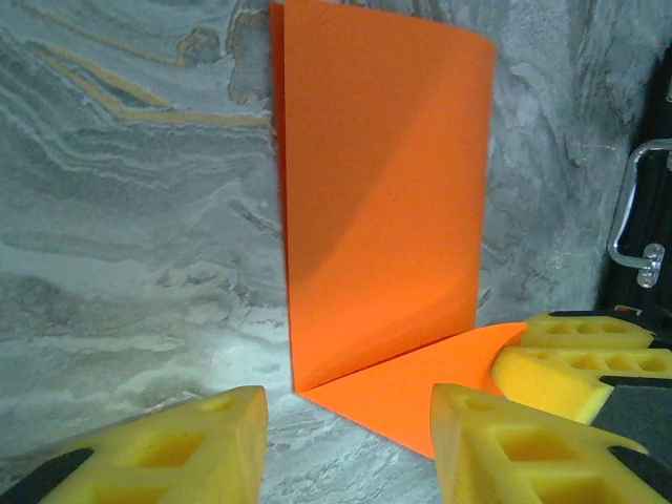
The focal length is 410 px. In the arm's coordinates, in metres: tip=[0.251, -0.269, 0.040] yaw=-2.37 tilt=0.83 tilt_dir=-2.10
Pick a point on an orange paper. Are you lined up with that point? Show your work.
Orange paper: pixel (383, 97)
Spot straight below the gripper: (274, 365)
Error right in the image ≈ 0.040 m
Error up in the image ≈ 0.071 m
Image right, in the arm's axes = (cos(yaw), sin(yaw)) = (cos(-2.37), sin(-2.37)) = (-0.717, -0.697)
Image up, in the arm's axes = (-sin(yaw), cos(yaw)) = (0.697, -0.717)
Move = error right * image right + error up * image up = 0.040 * (-0.717, -0.697) + 0.071 * (0.697, -0.717) = (0.021, -0.079) m
New position = tip + move = (0.251, -0.269) + (0.021, -0.079) = (0.272, -0.348) m
Distance to move = sqrt(0.021^2 + (-0.079)^2) = 0.082 m
Lined up (within 0.02 m)? 0.082 >= 0.02, so no
